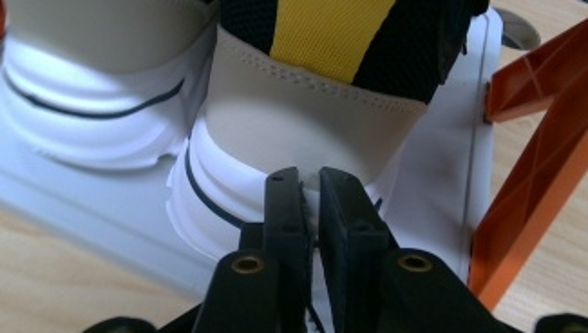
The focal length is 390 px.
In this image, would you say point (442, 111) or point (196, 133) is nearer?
point (196, 133)

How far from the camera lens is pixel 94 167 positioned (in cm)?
14.9

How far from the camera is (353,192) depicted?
0.088m

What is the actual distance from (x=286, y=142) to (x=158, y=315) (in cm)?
8.1

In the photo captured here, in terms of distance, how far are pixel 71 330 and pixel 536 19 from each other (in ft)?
1.150

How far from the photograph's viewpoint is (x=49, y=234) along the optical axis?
14.3cm

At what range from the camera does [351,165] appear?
10.4cm

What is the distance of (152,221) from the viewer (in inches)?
5.83

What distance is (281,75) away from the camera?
0.102m

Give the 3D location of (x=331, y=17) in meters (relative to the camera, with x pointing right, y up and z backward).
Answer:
(0.009, 0.035, -0.094)

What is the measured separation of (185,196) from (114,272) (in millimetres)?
39

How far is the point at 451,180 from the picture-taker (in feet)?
0.612

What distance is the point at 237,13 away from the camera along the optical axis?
0.104m

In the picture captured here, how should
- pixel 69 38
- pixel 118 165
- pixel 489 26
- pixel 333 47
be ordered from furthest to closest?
1. pixel 489 26
2. pixel 118 165
3. pixel 69 38
4. pixel 333 47

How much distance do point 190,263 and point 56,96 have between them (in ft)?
0.245

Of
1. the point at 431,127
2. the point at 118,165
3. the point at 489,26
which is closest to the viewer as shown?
the point at 118,165

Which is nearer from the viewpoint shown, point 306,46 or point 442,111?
point 306,46

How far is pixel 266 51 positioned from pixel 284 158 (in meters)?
0.029

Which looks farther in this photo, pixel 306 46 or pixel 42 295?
pixel 42 295

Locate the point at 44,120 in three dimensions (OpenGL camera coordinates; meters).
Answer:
(-0.089, 0.016, -0.135)

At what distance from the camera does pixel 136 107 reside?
13.9 centimetres

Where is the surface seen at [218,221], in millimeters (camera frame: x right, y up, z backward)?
(-24, -17, -123)

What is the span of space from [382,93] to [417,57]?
0.48 inches
